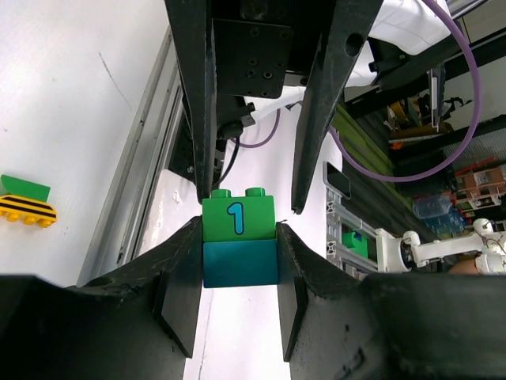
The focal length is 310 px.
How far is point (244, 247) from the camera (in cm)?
13.4
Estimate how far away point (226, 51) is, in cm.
16.6
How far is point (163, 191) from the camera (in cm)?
50.3
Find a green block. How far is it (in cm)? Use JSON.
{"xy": [231, 218], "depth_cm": 13.7}
